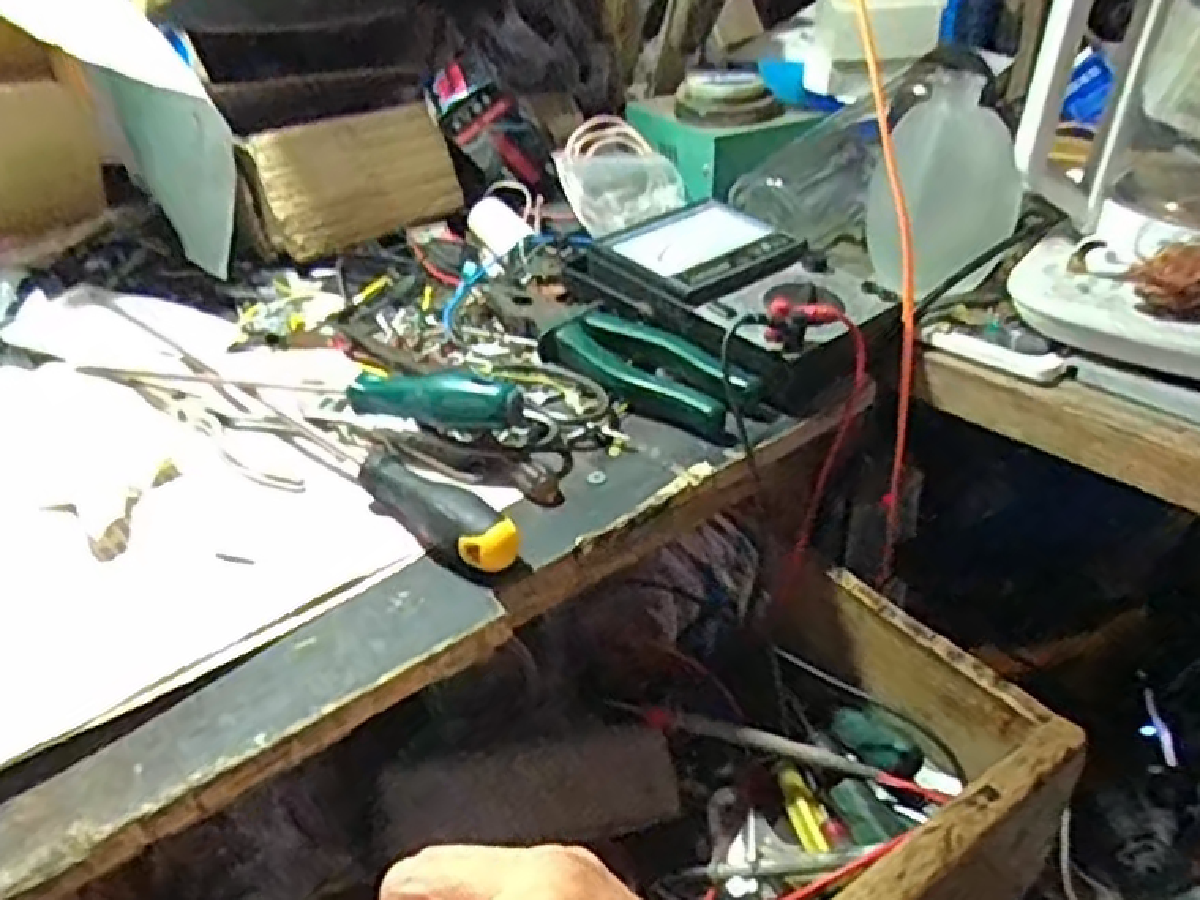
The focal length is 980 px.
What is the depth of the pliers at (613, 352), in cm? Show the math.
Edges: (492, 282), (763, 420)
Actual size parallel to the image plane ≈ 18.1 cm
Size in pixels = √((763 - 492)² + (420 - 282)²) = 304 px
Distance from the camera = focal length · actual size / size in pixels = 980 · 18.1 / 304 = 58.3 cm
